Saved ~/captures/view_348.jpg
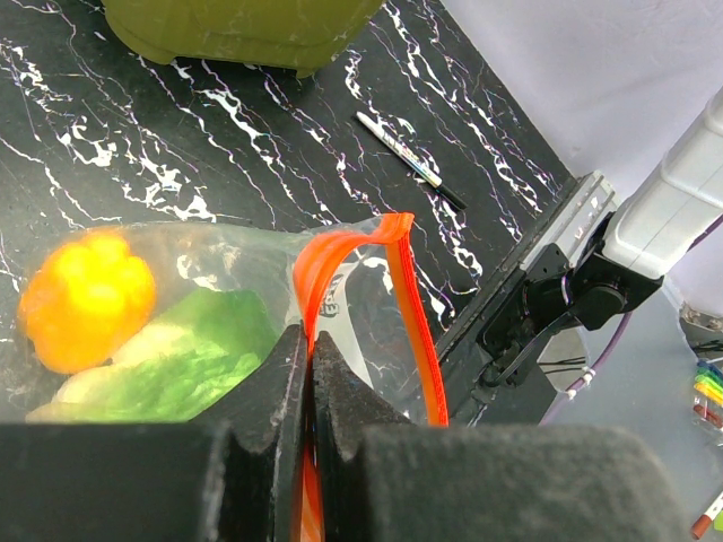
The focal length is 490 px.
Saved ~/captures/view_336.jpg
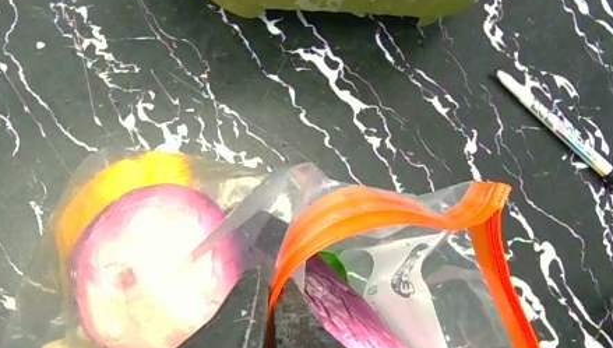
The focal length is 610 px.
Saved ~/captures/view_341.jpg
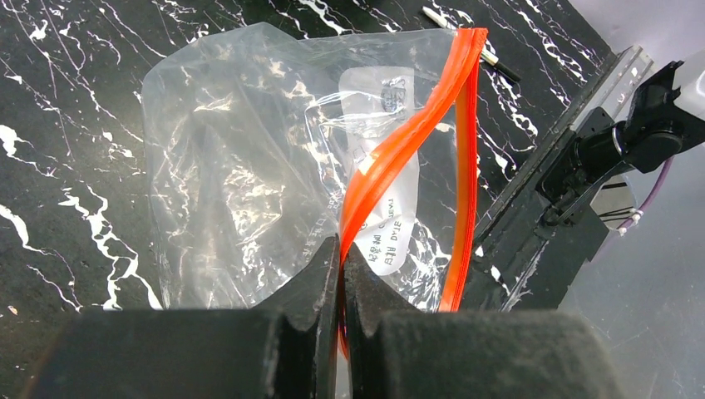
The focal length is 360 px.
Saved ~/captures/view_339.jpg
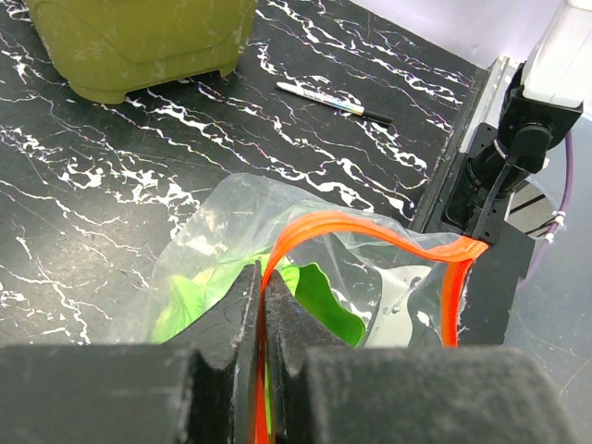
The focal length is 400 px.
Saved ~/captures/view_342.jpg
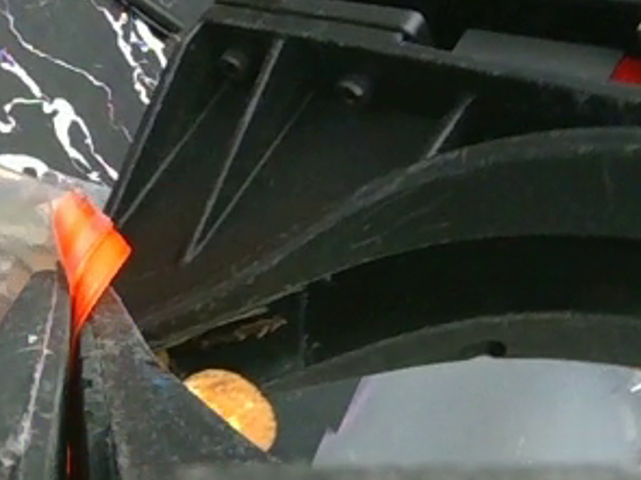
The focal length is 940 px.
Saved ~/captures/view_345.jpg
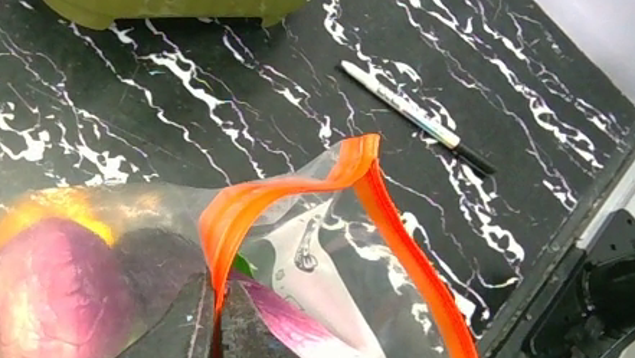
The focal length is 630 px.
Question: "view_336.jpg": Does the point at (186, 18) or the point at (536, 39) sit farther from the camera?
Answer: The point at (536, 39).

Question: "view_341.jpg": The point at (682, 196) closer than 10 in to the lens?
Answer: No.

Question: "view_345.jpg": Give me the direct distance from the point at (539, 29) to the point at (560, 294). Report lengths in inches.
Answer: 11.5 in.

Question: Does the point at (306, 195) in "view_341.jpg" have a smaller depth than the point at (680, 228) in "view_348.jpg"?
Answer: Yes.

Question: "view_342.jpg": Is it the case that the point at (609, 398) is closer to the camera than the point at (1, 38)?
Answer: No.

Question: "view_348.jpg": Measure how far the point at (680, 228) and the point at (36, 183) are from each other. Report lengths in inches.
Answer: 19.6 in.

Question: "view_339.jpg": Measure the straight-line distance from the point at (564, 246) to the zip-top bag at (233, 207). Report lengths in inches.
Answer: 16.4 in.

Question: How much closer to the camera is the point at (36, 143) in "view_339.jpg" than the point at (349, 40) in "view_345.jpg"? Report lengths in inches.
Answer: 6.2 in.

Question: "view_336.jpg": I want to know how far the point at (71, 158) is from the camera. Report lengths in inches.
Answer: 14.3 in.

